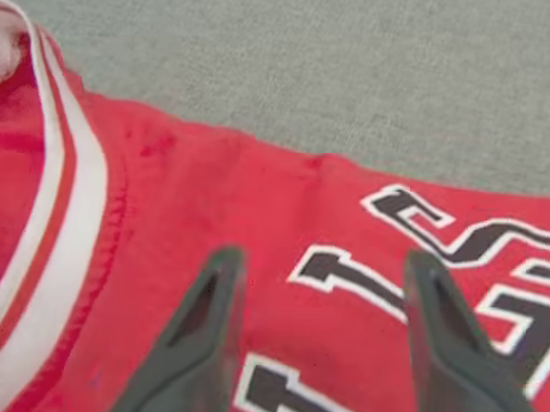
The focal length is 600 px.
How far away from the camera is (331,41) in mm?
253

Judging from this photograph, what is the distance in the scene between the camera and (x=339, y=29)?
0.258 m

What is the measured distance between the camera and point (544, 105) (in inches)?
8.46

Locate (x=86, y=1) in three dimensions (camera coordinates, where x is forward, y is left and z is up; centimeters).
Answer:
(29.4, 8.9, 9.7)

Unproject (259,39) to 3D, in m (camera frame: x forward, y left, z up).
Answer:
(0.259, 0.006, 0.072)

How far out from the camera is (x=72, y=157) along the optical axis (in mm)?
173

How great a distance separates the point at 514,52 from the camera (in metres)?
0.237

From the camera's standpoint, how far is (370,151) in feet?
0.686

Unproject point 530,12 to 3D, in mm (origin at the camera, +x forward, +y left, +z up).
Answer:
(256, -113, 86)

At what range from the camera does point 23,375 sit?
149 millimetres

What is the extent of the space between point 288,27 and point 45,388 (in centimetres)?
17.8

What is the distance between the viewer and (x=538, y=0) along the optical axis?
10.34 inches

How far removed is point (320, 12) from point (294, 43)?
2.6 cm

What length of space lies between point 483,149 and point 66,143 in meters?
0.135

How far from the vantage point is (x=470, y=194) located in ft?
0.601
